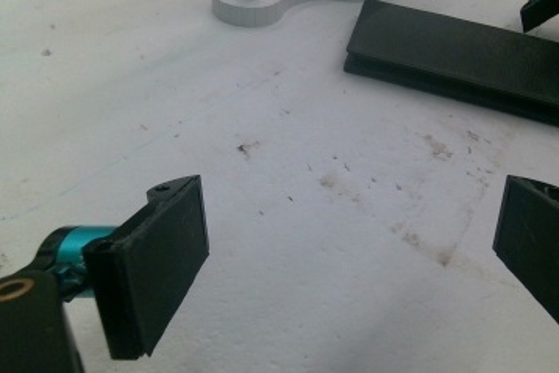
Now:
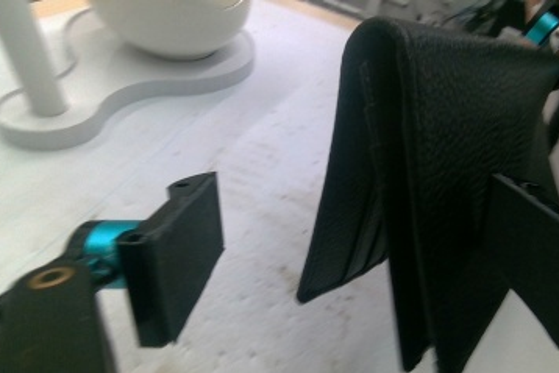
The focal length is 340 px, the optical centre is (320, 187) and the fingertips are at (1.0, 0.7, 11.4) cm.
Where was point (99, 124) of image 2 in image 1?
[281, 12]
